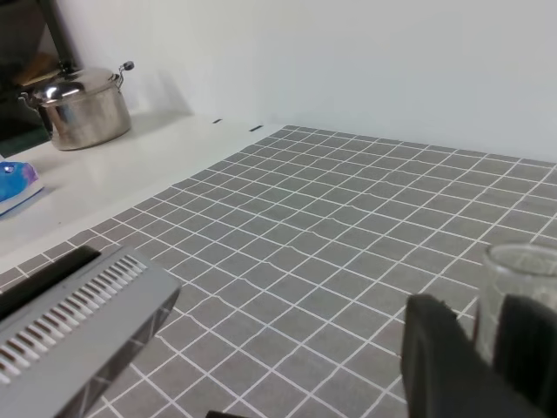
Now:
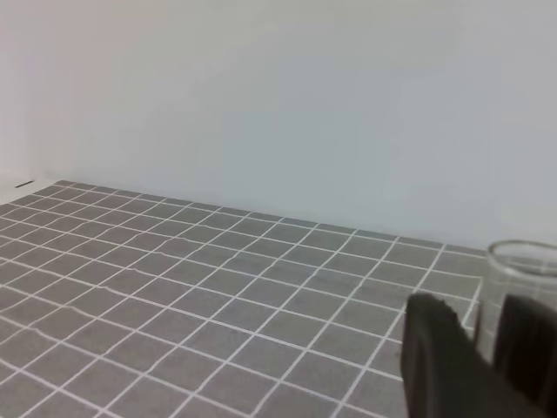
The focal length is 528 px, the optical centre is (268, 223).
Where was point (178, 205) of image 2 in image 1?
[391, 144]
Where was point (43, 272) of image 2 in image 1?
[301, 195]
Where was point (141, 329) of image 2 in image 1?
[387, 234]
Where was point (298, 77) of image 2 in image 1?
[511, 34]
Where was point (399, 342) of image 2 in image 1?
out of view
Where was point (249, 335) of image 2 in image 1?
[472, 241]
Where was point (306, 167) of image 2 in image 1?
[513, 110]
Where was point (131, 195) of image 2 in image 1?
[348, 136]
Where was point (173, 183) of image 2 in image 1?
[386, 125]
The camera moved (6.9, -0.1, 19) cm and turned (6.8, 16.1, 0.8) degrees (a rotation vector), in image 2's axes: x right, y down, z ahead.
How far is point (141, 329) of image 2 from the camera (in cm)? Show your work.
Match in image 1: (387, 234)
Lens distortion: small
Without the rotation = (387, 234) rotated by (-6.8, -16.1, -0.8) degrees = (237, 296)
Shift in x = 237 - 141 = 96 px
Pixels from centre = 237 - 268 = -31 px
Depth = (focal length × move right - pixels from centre × move ahead) / shift = (528 × 6.9 - (-31) × 19) / 96 = (3643.2 - (-589)) / 96 = 4232.2 / 96 = 44.1 cm
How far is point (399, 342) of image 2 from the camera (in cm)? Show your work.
Match in image 1: out of view, so can't triangulate
Depth ≈ 40.0 cm
